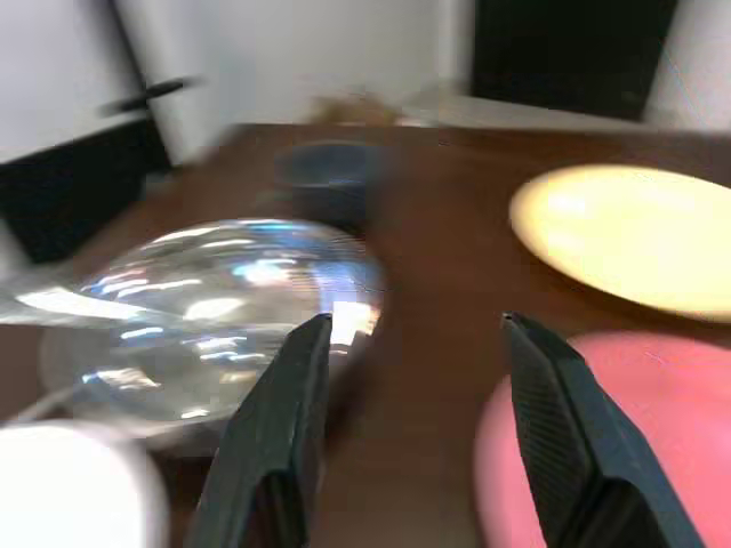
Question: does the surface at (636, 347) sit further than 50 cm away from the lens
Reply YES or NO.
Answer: NO

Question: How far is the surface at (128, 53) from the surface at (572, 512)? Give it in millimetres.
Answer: 906 mm

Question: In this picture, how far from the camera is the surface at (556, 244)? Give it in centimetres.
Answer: 39.0 cm

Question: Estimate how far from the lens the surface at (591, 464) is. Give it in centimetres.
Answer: 6.5 cm

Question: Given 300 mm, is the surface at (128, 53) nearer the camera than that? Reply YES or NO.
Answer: NO

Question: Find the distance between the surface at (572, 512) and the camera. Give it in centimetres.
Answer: 6.9 cm

